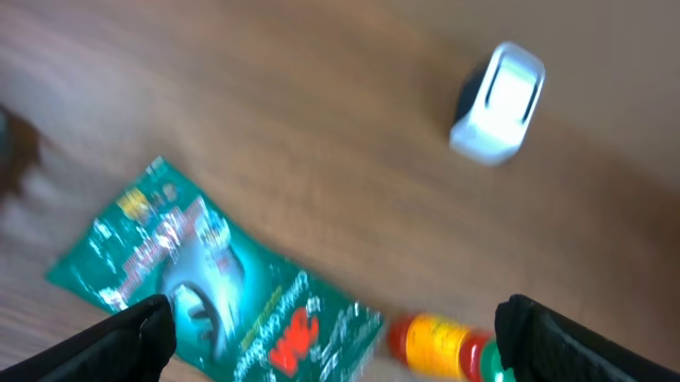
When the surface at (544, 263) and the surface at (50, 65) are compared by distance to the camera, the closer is the surface at (50, 65).
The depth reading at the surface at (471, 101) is 463 mm.
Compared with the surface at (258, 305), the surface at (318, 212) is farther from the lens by 64 mm.
